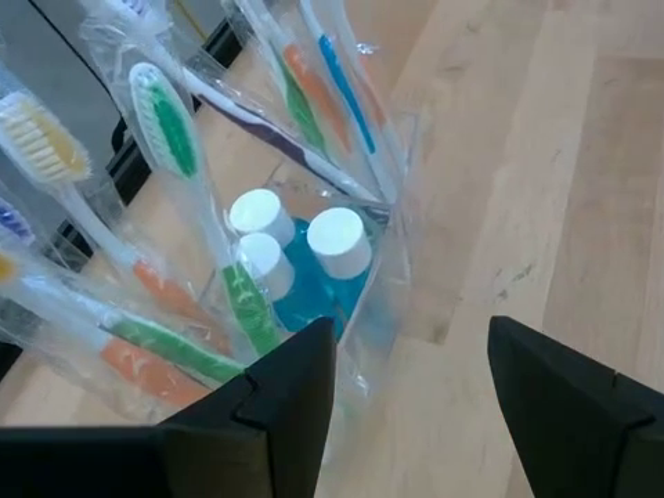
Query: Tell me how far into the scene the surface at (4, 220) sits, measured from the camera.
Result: Estimated at 5.7 in.
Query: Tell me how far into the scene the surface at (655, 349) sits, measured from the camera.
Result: Estimated at 8.2 in.
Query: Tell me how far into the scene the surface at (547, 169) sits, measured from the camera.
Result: Estimated at 10.8 in.
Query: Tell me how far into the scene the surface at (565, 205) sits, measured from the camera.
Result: Estimated at 10.2 in.
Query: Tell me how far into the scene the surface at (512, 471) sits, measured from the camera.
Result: Estimated at 7.8 in.
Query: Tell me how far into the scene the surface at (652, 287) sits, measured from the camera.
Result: Estimated at 8.8 in.
